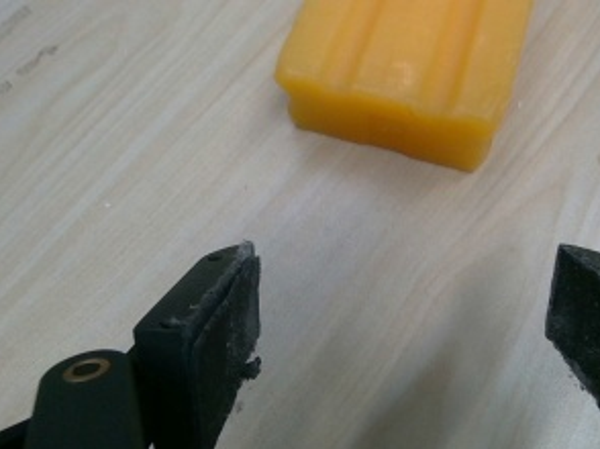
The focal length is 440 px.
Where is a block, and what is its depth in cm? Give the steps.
Pixel: (403, 70)
Endpoints: (290, 34), (510, 89)
Span in the image = sqrt((510 - 290)^2 + (89 - 34)^2) = 227 px
Real span ≈ 7.0 cm
Distance from the camera = focal length * real span / span in the image = 440 * 7.0 / 227 = 13.6 cm
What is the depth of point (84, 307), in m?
0.143
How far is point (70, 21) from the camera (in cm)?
18.5
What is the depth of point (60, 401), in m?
0.059
